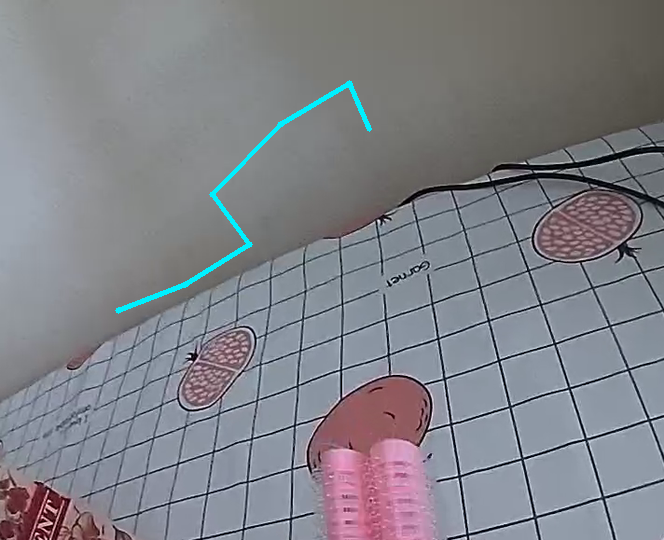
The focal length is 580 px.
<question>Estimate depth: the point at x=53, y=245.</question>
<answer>About 20.2 in.</answer>
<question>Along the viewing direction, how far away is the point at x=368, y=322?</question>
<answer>13.6 in or so.</answer>
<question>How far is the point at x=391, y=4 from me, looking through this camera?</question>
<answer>Maybe 15.0 in.</answer>
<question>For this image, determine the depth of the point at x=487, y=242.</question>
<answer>That's 13.7 in.</answer>
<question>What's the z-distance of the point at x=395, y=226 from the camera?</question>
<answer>Around 16.1 in.</answer>
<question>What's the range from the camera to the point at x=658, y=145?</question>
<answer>Close to 13.5 in.</answer>
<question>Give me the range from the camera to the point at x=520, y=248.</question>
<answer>About 12.9 in from the camera.</answer>
